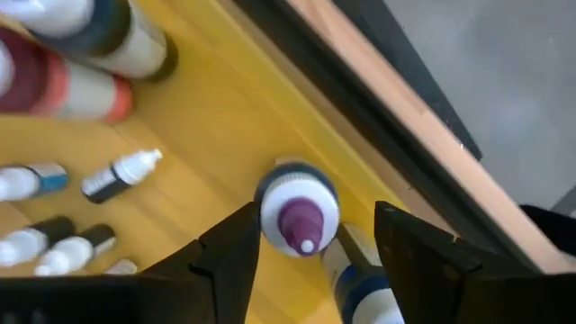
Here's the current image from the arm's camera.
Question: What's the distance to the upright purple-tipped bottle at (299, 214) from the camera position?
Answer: 9.6 centimetres

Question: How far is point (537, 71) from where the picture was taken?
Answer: 106.5 centimetres

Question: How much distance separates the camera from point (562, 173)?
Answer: 110.7 centimetres

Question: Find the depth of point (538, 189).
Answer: 111.0 centimetres

